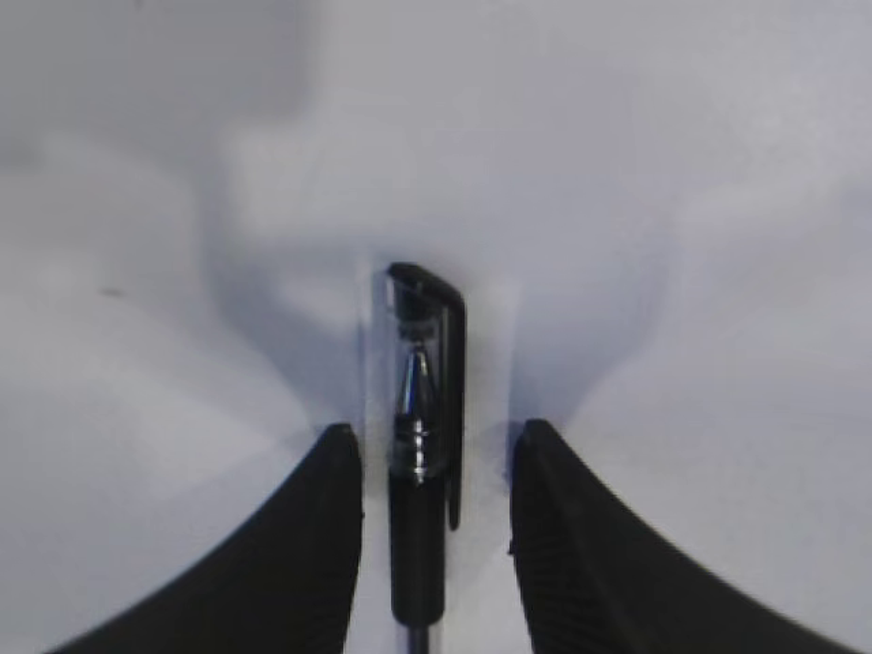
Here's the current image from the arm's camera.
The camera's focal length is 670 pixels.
Question: If I'm the end effector, what's the offset to the pen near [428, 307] from my fingertips?
Answer: 1 mm left; 27 mm up; 1 mm back

